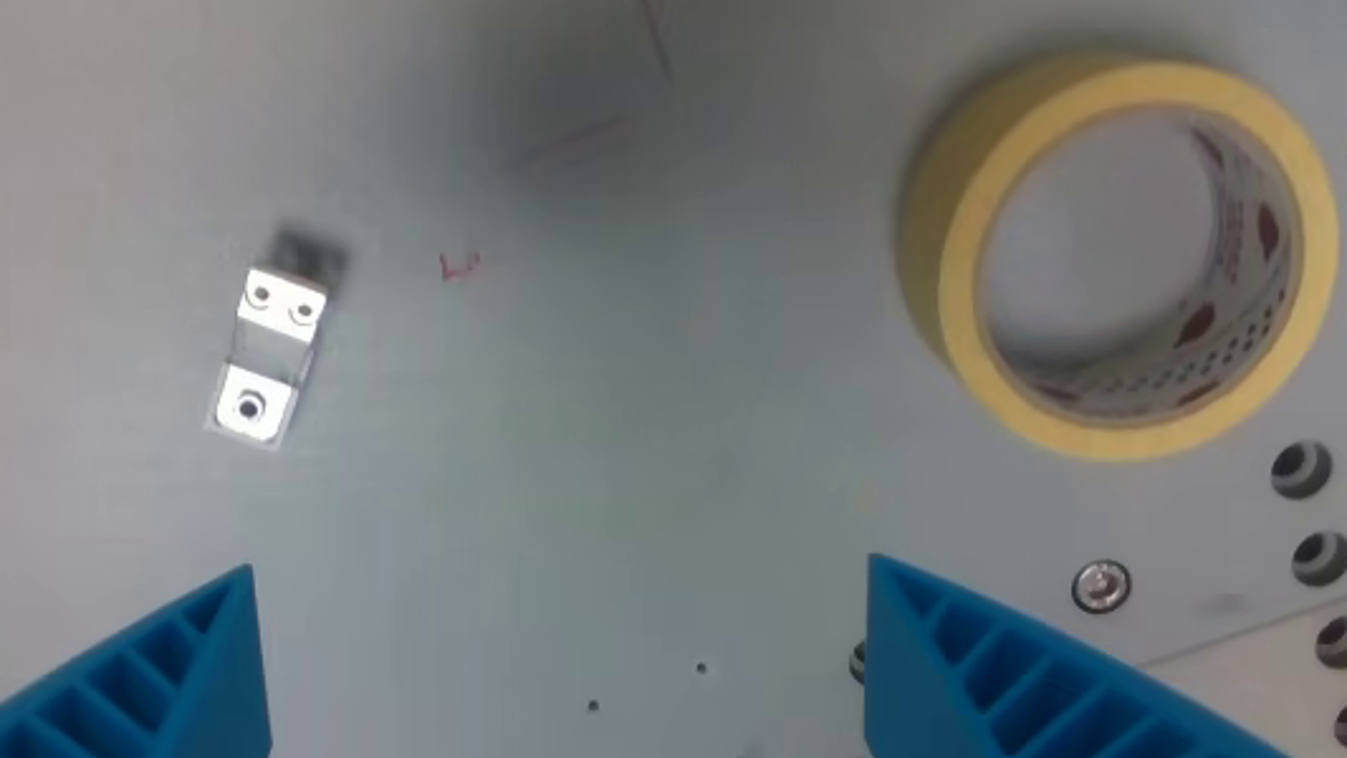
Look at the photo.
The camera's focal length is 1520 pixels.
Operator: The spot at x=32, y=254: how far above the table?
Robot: 0 mm
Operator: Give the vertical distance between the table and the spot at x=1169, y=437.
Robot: 50 mm
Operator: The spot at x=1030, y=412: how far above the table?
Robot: 50 mm
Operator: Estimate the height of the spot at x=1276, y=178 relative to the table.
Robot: 44 mm
